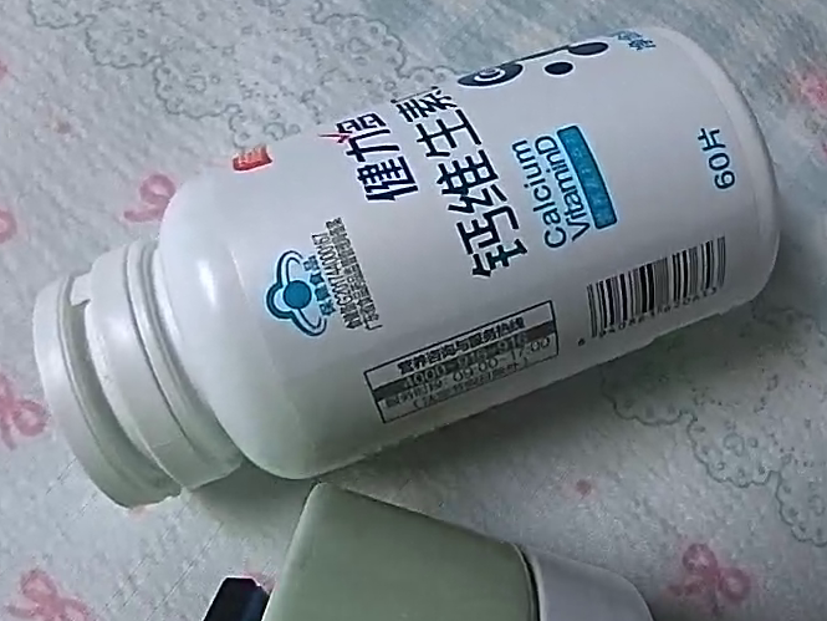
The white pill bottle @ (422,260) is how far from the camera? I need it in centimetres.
8.1
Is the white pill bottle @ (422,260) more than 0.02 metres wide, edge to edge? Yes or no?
yes
